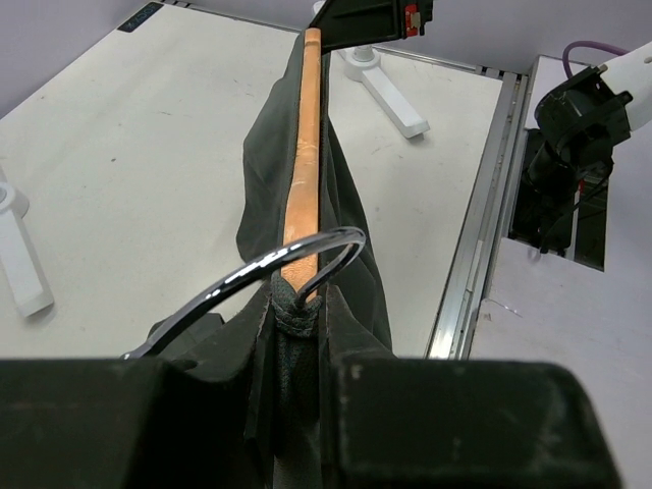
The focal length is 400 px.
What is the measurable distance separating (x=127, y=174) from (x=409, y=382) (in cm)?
59.6

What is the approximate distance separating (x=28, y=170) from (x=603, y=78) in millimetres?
719

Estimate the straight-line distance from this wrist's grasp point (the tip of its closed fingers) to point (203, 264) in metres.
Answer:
0.352

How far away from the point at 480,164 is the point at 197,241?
398 millimetres

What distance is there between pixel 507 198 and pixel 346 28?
33.1 centimetres

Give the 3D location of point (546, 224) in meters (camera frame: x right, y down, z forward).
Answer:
(0.282, -0.029, 0.490)

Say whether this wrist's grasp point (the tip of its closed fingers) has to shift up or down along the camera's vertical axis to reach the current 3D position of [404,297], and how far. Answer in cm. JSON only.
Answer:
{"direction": "down", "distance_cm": 3.9}

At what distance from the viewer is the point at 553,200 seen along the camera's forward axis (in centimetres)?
50.6

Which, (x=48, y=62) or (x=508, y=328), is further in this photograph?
(x=48, y=62)

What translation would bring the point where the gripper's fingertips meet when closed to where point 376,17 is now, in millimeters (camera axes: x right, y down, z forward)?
(49, -190, 148)

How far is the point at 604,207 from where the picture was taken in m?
0.520

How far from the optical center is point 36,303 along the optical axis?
0.427m

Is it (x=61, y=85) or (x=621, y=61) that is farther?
(x=61, y=85)

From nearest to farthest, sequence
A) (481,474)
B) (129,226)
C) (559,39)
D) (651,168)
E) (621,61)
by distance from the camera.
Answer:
(481,474) < (621,61) < (129,226) < (651,168) < (559,39)

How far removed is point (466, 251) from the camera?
0.485 metres

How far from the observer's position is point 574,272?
1.535 feet

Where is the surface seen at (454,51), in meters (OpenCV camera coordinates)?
(0.245, -0.353, 0.711)

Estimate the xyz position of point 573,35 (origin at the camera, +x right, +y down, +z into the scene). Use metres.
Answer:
(0.408, -0.342, 0.634)

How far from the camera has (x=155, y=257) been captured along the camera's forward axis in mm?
481

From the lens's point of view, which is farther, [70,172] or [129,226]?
[70,172]

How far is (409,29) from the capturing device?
288 millimetres

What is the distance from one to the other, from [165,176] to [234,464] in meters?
0.543

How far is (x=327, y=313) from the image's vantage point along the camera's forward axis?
0.361 feet

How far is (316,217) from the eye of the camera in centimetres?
13.8

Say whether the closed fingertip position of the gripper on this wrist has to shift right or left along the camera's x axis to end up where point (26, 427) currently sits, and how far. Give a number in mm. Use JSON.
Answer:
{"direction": "left", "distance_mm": 18}

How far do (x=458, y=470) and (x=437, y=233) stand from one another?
1.606 ft

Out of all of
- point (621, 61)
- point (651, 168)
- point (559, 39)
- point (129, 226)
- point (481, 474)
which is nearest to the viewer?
point (481, 474)
